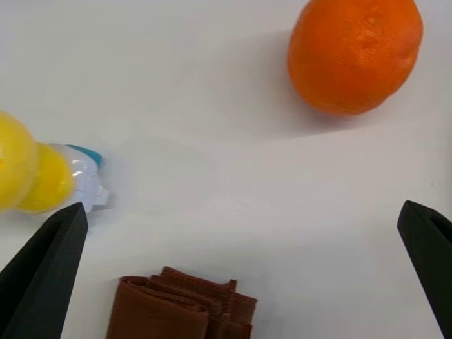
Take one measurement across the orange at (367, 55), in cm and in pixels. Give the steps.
Physical size ≈ 7.1 cm
Endpoints: (287, 55), (417, 55)
Size in the image = 417 - 287 = 130 px
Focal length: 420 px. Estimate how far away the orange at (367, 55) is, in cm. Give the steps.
Depth = focal length · physical size / size in the image = 420 · 7.1 / 130 = 22.9 cm
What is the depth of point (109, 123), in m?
0.285
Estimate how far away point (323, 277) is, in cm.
28.2
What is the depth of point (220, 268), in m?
0.282
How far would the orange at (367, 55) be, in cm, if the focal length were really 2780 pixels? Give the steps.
Depth = focal length · physical size / size in the image = 2780 · 7.1 / 130 = 151.8 cm
